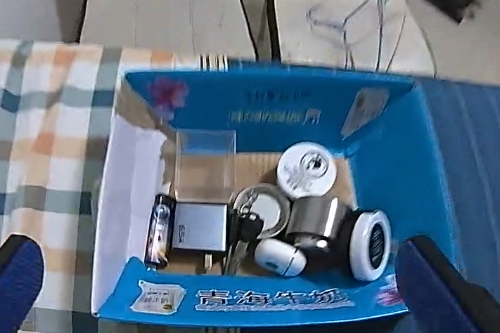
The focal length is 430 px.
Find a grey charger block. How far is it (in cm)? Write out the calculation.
Location: (202, 227)
Endpoints: (174, 225), (226, 228)
Apparent span = √((226 - 174)² + (228 - 225)²) = 52 px
Real span ≈ 5.4 cm
Distance = focal length · real span / apparent span = 430 · 5.4 / 52 = 44.7 cm
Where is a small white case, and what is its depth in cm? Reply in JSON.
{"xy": [280, 256], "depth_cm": 42.0}
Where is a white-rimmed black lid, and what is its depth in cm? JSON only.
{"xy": [369, 244], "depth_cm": 38.9}
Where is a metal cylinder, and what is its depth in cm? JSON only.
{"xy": [312, 219], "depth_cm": 42.0}
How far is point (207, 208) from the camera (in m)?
0.451
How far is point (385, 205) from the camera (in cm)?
44.9
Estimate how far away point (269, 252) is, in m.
0.424
